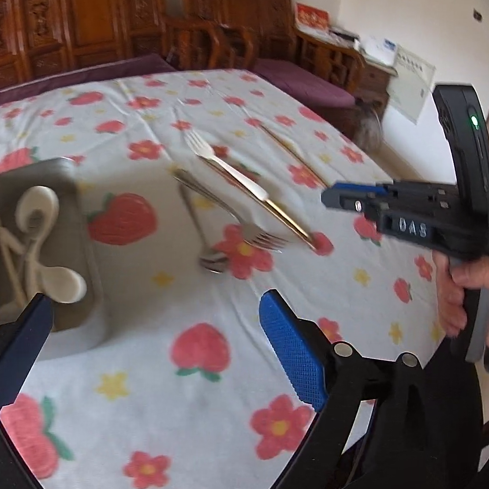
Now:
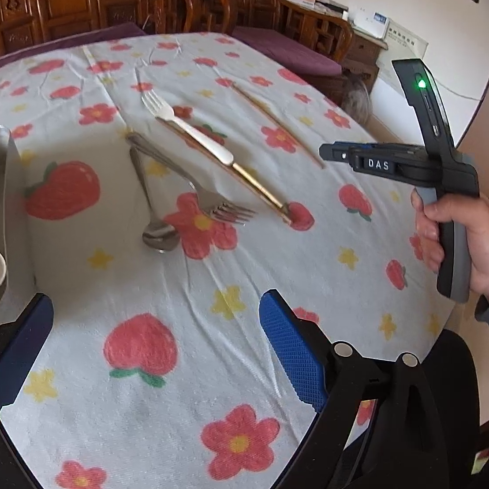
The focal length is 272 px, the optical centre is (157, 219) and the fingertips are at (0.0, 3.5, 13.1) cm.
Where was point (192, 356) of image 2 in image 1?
[242, 355]
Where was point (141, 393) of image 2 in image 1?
[202, 387]
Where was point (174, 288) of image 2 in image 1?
[225, 302]
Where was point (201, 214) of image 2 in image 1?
[243, 243]
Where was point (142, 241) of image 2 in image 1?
[198, 264]
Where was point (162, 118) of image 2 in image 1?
[204, 157]
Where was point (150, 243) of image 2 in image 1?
[208, 266]
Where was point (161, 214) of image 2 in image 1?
[211, 242]
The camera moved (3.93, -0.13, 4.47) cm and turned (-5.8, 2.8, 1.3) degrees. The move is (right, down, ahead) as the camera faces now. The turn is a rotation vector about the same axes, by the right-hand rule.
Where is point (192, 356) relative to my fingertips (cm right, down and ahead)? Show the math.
In image 1: (242, 355)
Lens distortion: too large to triangulate
Estimated depth ≈ 16.7 cm
Right of the camera ≈ 2.4 cm
Down from the camera ≈ 9.2 cm
Offset = (right, down, depth) − fingertips = (2.4, 9.2, 16.7) − (0.0, 3.5, 13.1) = (2.4, 5.7, 3.6) cm
Would closing now pinch that exact spot? no
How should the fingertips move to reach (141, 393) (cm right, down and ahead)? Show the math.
In image 1: (202, 387)
Lens distortion: too large to triangulate
Estimated depth ≈ 15.2 cm
Right of the camera ≈ -1.0 cm
Down from the camera ≈ 11.4 cm
Offset = (right, down, depth) − fingertips = (-1.0, 11.4, 15.2) − (0.0, 3.5, 13.1) = (-1.0, 7.9, 2.1) cm
Would closing now pinch that exact spot? no
